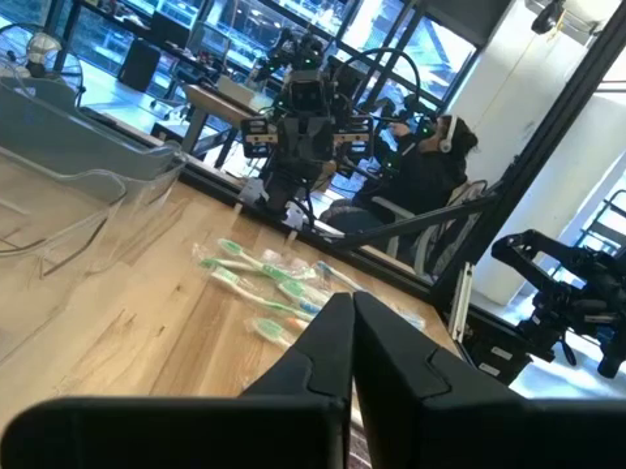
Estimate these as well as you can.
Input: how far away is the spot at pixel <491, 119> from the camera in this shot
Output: 4.30 metres
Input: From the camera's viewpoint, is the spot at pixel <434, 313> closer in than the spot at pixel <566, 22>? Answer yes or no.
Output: Yes
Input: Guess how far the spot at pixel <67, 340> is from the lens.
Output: 0.32 metres
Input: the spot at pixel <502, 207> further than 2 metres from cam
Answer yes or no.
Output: No
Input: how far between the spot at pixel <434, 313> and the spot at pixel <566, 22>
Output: 4.45 metres
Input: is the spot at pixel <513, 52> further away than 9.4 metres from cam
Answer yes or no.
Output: No
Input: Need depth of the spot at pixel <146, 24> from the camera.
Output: 3.85 metres
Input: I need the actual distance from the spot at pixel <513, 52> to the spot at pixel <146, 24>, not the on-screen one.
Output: 3.52 metres
